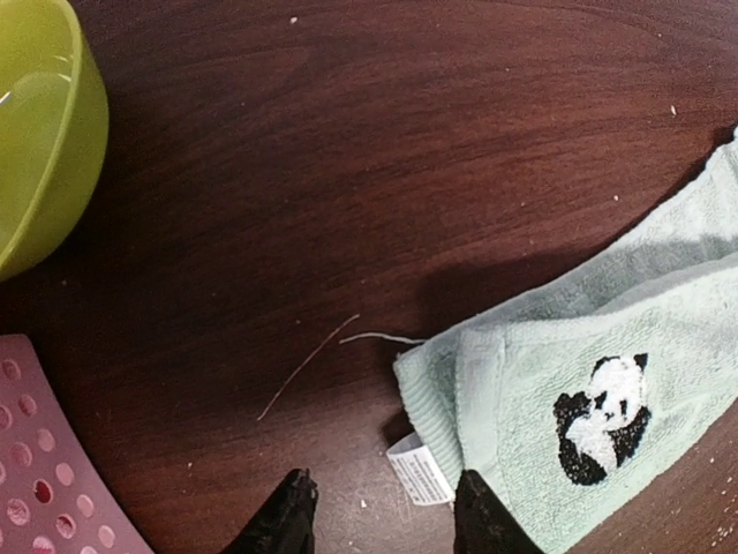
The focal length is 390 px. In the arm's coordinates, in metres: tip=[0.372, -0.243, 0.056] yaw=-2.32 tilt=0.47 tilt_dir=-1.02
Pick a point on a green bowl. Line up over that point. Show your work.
Green bowl: at (62, 132)
Where the gripper would land: (366, 431)
Offset right in the image ≈ -0.090 m
Offset up in the image ≈ 0.095 m
Image right, in the arm's axes = (cos(yaw), sin(yaw)) = (cos(-2.32), sin(-2.32)) = (-0.681, -0.732)
Image up, in the arm's axes = (-sin(yaw), cos(yaw)) = (0.732, -0.681)
Move = offset right × image right + offset up × image up = -0.090 × (-0.681, -0.732) + 0.095 × (0.732, -0.681) = (0.131, 0.001) m
Target = tip + move = (0.372, -0.243) + (0.131, 0.001) = (0.503, -0.242) m
Length of the move = √(0.131² + 0.001²) = 0.131 m
Lined up to begin with (within 0.02 m)? 0.131 ≥ 0.02, so no
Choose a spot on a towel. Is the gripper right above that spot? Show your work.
Towel: at (503, 398)
Where the gripper would land: (366, 431)
Offset right in the image ≈ 0.047 m
Offset up in the image ≈ 0.015 m
Image right, in the arm's axes = (cos(yaw), sin(yaw)) = (cos(-2.32), sin(-2.32)) = (-0.681, -0.732)
Image up, in the arm's axes = (-sin(yaw), cos(yaw)) = (0.732, -0.681)
Move = offset right × image right + offset up × image up = 0.047 × (-0.681, -0.732) + 0.015 × (0.732, -0.681) = (-0.021, -0.045) m
Target = tip + move = (0.372, -0.243) + (-0.021, -0.045) = (0.351, -0.288) m
Length of the move = √((-0.021)² + (-0.045)²) = 0.050 m
Lined up (within 0.02 m)? 0.050 ≥ 0.02, so no
